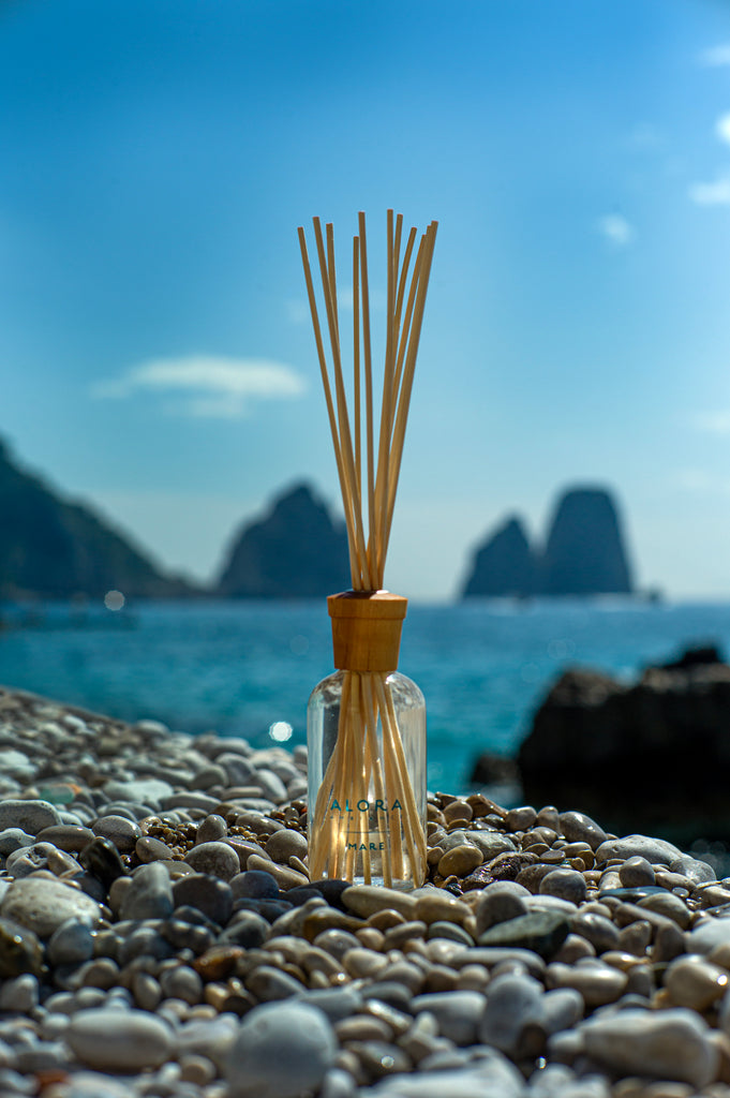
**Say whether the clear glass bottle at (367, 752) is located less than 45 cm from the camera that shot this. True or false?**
false

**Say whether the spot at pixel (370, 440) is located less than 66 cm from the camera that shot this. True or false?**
false

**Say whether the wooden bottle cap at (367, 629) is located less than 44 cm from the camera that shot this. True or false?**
false

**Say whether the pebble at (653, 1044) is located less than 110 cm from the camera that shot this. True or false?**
true

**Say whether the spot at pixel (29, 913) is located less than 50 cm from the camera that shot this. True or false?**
false

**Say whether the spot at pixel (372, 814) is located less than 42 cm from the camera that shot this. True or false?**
false

